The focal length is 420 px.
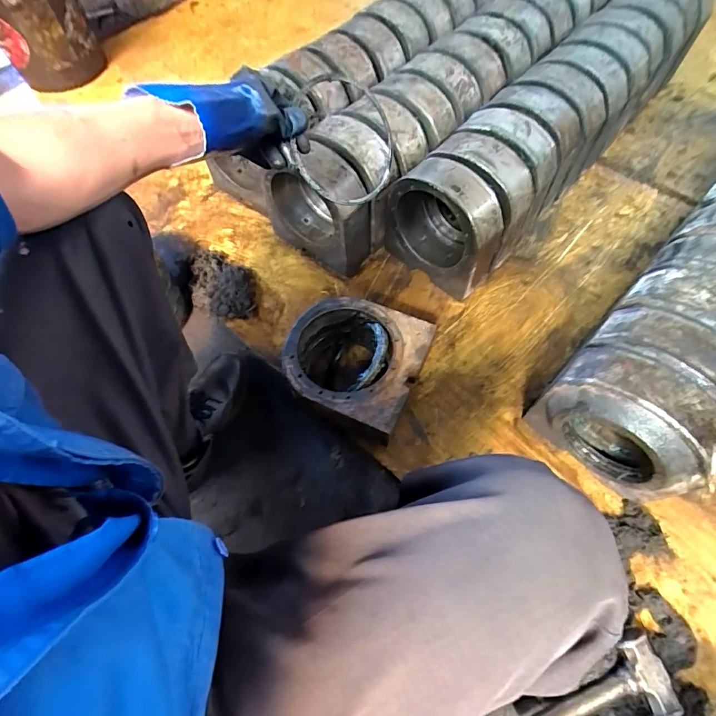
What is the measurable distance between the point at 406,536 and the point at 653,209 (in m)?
1.108

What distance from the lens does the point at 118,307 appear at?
426 mm

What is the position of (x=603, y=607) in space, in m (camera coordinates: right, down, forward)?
(0.152, 0.154, 0.262)

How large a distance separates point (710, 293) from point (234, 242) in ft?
3.111

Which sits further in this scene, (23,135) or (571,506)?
(23,135)

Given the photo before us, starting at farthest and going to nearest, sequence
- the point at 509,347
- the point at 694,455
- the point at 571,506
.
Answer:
the point at 509,347 > the point at 694,455 > the point at 571,506

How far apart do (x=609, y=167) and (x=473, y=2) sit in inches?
22.36

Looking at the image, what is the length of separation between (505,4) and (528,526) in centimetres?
124.1

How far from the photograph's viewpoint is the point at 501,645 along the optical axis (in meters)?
0.252

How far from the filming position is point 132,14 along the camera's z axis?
1.626m

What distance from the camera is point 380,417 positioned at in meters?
0.699

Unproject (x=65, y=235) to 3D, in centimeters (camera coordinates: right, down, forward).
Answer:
(-27.4, -11.5, 39.6)

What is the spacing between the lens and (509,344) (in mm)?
872

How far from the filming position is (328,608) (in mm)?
305

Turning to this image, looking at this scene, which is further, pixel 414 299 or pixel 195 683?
pixel 414 299

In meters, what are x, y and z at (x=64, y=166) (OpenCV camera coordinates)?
(-0.256, -0.167, 0.369)

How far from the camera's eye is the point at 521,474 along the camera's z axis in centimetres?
29.4

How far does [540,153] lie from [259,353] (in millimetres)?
686

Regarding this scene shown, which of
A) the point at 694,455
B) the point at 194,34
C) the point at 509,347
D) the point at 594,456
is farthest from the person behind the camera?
the point at 194,34

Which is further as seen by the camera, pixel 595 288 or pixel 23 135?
pixel 595 288

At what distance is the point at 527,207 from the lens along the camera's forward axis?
2.737 feet

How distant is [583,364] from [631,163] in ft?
2.664

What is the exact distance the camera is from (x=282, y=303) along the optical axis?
93.9 centimetres
